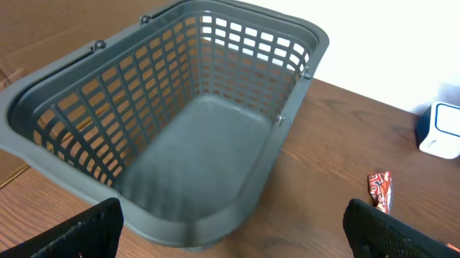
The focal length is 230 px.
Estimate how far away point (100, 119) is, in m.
0.378
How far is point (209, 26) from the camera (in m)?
0.509
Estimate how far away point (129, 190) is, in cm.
45.8
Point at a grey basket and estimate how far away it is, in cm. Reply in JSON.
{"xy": [149, 120], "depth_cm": 49.5}
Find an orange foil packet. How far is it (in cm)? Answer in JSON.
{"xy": [379, 179], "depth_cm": 50.3}
